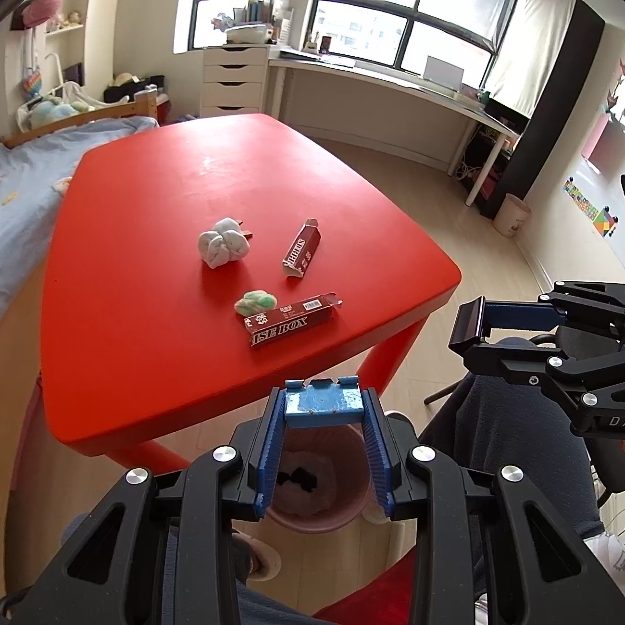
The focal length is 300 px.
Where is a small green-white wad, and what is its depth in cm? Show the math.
Location: (256, 302)
Edges: (234, 309), (274, 296)
Apparent size = √((274 - 234)² + (309 - 296)²) = 42 px
Real size ≈ 4.0 cm
Depth = focal length × real size / apparent size = 300 × 4.0 / 42 = 28.6 cm
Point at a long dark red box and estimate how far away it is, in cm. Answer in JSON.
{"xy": [293, 321], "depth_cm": 26.3}
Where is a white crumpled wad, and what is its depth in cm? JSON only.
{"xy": [223, 242], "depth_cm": 28.0}
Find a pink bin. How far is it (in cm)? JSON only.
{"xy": [316, 481], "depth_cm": 59.4}
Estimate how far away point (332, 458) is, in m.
0.605
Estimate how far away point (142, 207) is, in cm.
34.6
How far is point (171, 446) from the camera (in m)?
0.592
